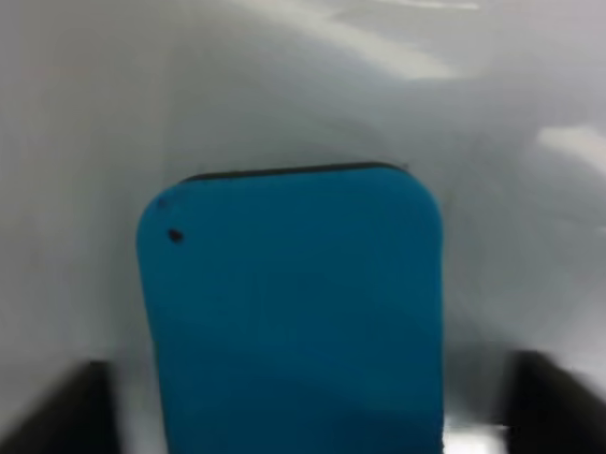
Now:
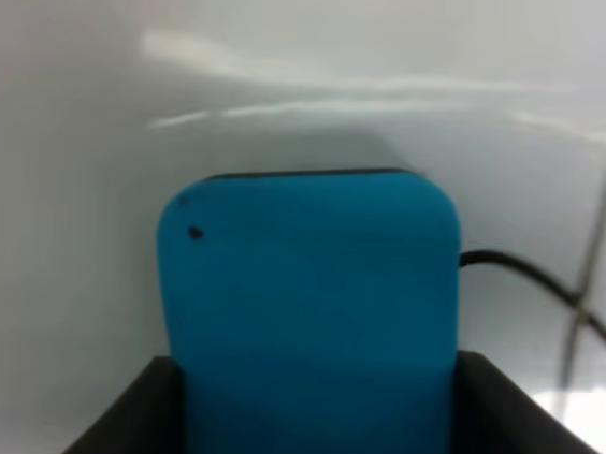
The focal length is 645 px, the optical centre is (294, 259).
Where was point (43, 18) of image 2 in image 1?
out of view
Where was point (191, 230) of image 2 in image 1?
moved
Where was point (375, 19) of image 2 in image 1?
out of view
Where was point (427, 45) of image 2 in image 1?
out of view
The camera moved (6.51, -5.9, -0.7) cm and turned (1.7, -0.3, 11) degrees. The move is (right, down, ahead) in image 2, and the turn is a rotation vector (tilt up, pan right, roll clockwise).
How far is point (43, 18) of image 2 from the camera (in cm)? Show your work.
Match in image 1: out of view, so can't triangulate
Depth ≈ 12.9 cm
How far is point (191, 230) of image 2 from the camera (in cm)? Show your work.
Match in image 1: it moved, so can't triangulate
Depth ≈ 11.6 cm
